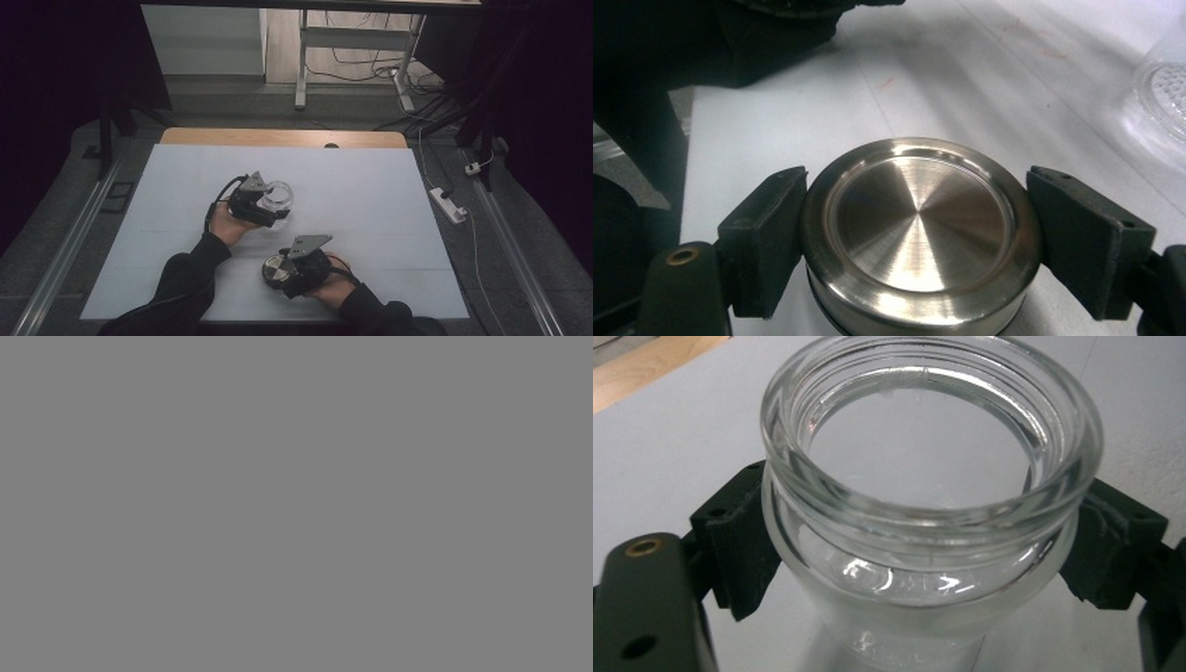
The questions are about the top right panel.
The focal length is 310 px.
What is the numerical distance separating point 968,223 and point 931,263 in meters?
0.016

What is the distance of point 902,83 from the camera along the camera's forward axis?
0.599 ft

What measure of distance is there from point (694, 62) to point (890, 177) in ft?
0.592

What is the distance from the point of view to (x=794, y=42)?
0.189 meters

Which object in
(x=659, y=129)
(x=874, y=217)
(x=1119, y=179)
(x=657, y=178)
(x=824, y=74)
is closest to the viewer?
(x=874, y=217)

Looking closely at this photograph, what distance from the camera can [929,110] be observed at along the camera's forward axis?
0.551ft

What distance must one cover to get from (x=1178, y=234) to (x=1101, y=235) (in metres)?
0.081

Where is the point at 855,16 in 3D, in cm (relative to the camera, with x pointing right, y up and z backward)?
(-2.6, 11.6, -23.2)

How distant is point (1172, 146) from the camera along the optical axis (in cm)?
14.0

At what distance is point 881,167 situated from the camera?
0.313 ft

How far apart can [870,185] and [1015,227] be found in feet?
0.139

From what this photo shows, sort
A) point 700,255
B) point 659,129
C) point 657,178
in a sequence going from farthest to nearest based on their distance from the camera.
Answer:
point 657,178
point 659,129
point 700,255

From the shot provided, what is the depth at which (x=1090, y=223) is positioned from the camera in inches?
2.77

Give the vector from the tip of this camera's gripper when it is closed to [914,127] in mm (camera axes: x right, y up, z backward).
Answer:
(4, 27, -49)

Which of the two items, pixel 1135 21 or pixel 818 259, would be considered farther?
pixel 1135 21

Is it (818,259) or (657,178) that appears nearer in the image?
(818,259)

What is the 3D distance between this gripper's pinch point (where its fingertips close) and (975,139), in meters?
0.057

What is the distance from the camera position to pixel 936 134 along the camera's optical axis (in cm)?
15.7

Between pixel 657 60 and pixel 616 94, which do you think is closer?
pixel 657 60

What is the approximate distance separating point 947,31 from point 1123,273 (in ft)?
0.613

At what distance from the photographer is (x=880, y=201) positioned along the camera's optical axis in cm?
8.8

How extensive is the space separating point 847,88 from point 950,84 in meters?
0.061

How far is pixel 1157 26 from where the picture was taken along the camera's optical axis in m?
0.194

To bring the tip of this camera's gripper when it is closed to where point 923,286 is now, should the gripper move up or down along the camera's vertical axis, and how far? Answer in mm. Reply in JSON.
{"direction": "down", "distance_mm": 21}

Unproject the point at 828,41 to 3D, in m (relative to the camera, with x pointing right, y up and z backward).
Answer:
(-0.043, 0.089, -0.215)

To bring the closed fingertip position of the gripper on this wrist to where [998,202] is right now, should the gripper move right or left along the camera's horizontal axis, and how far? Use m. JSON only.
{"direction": "right", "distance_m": 0.023}

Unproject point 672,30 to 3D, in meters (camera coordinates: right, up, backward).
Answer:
(-0.132, 0.084, -0.183)
